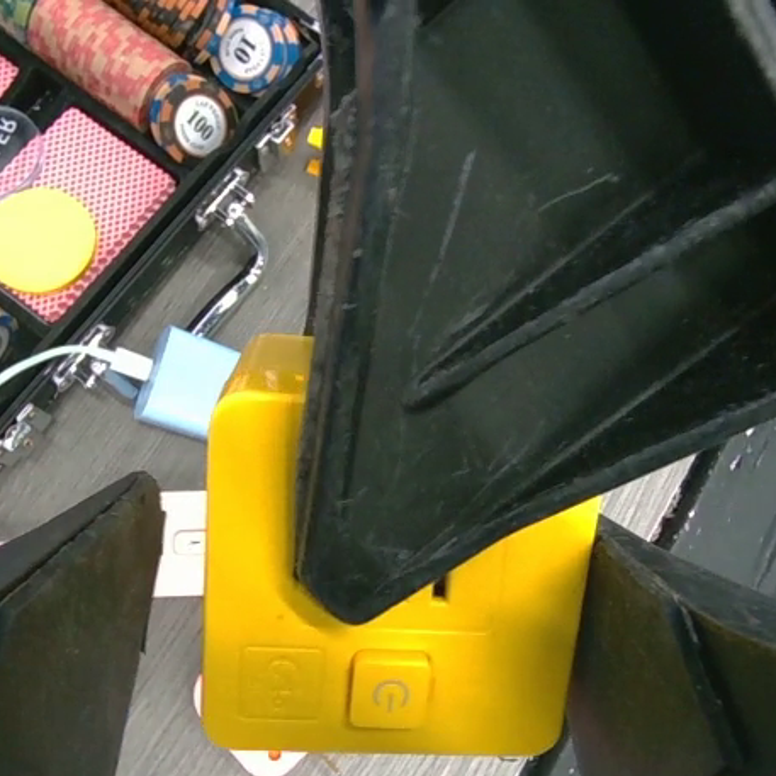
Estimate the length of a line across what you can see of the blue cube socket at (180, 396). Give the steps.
Actual size: about 4.2 cm
Edge pixels: (168, 430), (202, 339)
Apparent size = sqrt((202 - 168)^2 + (430 - 339)^2) = 97 px
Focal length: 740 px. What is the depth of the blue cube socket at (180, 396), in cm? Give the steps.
Depth = focal length * actual size / apparent size = 740 * 4.2 / 97 = 32.0 cm
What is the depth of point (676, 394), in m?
0.09
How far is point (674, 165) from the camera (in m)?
0.08
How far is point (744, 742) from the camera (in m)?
0.07
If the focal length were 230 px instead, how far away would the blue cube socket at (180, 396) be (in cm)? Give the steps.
Depth = focal length * actual size / apparent size = 230 * 4.2 / 97 = 10.0 cm
